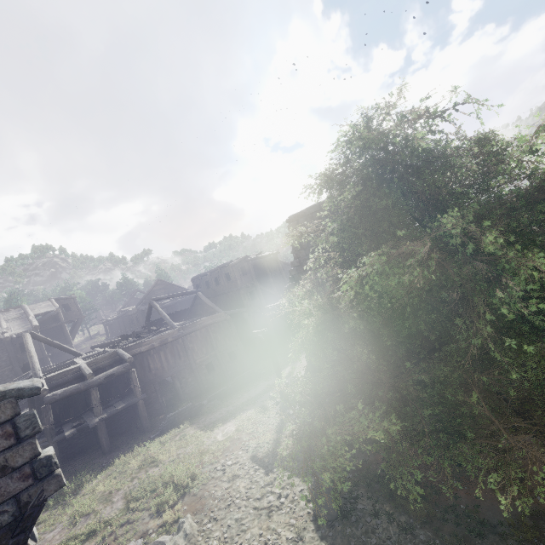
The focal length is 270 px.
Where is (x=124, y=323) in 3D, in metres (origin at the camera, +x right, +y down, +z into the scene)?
(-23.08, 7.91, 42.56)

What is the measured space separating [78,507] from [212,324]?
48.8 ft

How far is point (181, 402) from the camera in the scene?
70.9 ft

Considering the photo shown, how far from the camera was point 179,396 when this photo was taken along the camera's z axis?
21703 mm

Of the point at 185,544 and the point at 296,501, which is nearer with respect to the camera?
the point at 185,544

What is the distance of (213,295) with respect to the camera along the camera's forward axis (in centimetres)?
3186

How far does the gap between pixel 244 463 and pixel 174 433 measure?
21.6ft

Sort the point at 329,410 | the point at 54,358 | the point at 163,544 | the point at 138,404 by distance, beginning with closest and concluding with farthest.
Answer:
1. the point at 329,410
2. the point at 163,544
3. the point at 138,404
4. the point at 54,358

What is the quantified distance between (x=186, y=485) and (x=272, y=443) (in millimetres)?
4011

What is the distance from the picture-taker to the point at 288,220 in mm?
15578

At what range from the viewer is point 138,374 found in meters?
20.2

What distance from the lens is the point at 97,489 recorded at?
1259cm

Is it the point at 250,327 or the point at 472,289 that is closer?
the point at 472,289

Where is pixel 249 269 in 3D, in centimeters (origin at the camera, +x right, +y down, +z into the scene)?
(-247, -33, 2978)

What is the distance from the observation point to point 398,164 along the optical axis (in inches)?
201

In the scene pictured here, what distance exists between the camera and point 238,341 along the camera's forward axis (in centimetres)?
2612

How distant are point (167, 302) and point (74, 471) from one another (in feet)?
84.1

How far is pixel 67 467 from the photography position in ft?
51.6

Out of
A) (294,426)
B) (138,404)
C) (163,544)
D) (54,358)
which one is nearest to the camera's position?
(294,426)

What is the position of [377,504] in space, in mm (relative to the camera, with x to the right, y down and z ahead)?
(3308, 7298, 8570)

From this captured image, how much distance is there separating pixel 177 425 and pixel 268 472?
30.2 feet

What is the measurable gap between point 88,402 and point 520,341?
73.3 ft

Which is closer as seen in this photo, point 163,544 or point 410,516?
point 410,516
